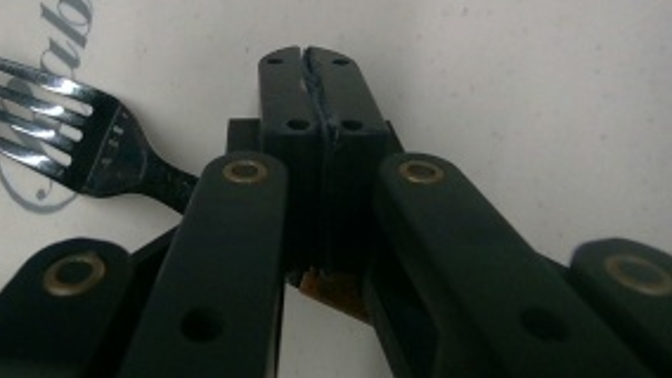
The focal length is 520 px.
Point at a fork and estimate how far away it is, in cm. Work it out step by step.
Position in the image: (114, 166)
Opposite edges: (39, 170), (76, 83)
Size in the image = sqrt((76 - 39)^2 + (170 - 83)^2) = 95 px
Real size: about 2.3 cm
Depth = focal length * real size / size in the image = 520 * 2.3 / 95 = 12.6 cm
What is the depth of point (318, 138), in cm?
8.2
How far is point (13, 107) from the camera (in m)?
0.133
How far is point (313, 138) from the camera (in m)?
0.082
